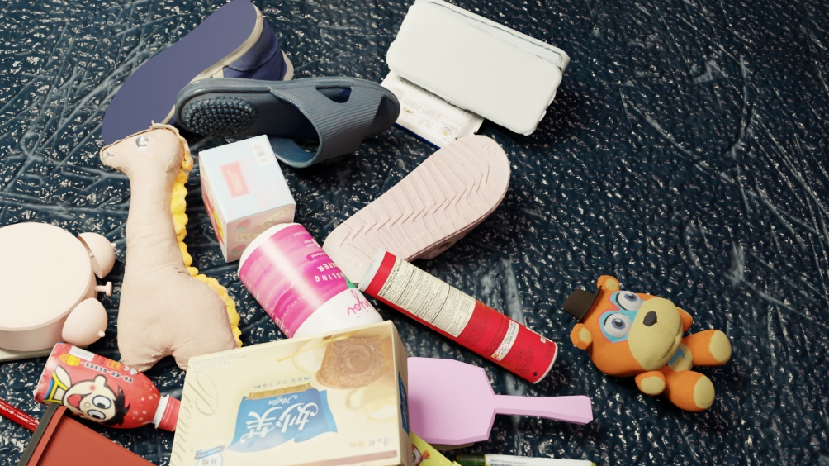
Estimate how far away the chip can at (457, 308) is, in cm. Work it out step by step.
Edges: (368, 267), (552, 366)
Actual size parallel to the image plane ≈ 22.2 cm
Apparent size = √((552 - 368)² + (366 - 267)²) = 209 px
Focal length ≈ 760 px
Distance = focal length · actual size / apparent size = 760 · 22.2 / 209 = 80.7 cm
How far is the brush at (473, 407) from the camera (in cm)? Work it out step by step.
Edges: (407, 400), (591, 414)
Actual size parallel to the image plane ≈ 19.1 cm
Apparent size = √((591 - 407)² + (414 - 400)²) = 185 px
Distance = focal length · actual size / apparent size = 760 · 19.1 / 185 = 78.5 cm
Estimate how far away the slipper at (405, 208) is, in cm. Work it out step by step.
Edges: (344, 274), (504, 152)
Actual size parallel to the image plane ≈ 23.0 cm
Apparent size = √((504 - 344)² + (274 - 152)²) = 201 px
Distance = focal length · actual size / apparent size = 760 · 23.0 / 201 = 87.0 cm
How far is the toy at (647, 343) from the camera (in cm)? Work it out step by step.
Edges: (565, 310), (712, 384)
Actual size parallel to the image plane ≈ 17.8 cm
Apparent size = √((712 - 565)² + (384 - 310)²) = 165 px
Distance = focal length · actual size / apparent size = 760 · 17.8 / 165 = 82.0 cm
